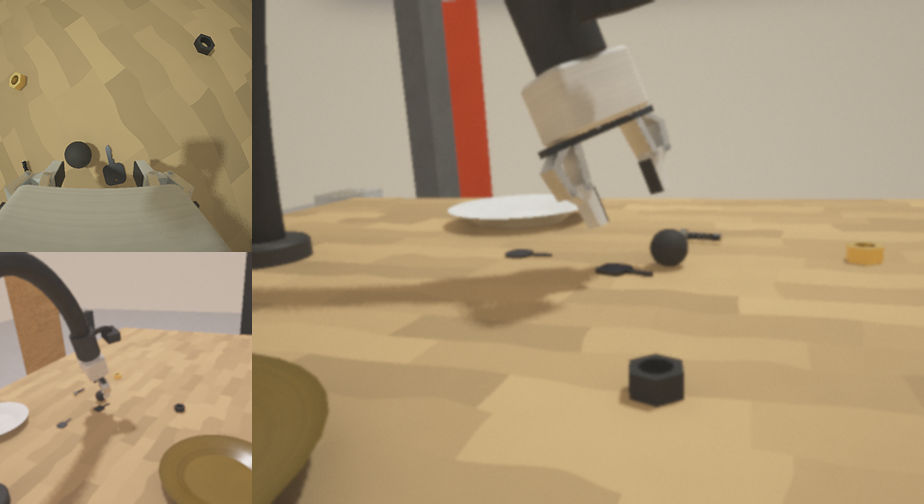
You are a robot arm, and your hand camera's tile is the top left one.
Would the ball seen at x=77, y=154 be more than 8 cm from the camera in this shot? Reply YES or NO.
YES

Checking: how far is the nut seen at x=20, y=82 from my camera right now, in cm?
Its depth is about 19.8 cm.

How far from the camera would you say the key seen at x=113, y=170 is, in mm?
Approximately 186 mm.

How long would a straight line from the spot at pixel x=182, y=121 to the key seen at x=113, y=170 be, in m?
I'd say 0.103 m.

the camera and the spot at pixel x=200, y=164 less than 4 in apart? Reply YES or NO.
NO

